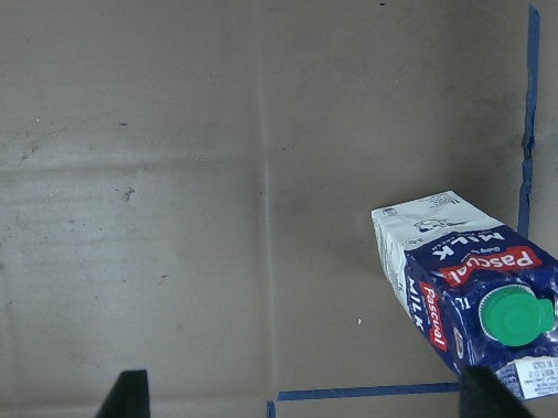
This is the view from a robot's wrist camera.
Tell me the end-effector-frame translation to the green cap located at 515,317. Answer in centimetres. It's 12.4 cm right, 2.1 cm down and 11.5 cm forward.
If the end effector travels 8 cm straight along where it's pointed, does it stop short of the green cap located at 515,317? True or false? True.
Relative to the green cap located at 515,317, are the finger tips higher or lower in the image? The finger tips are lower in the image.
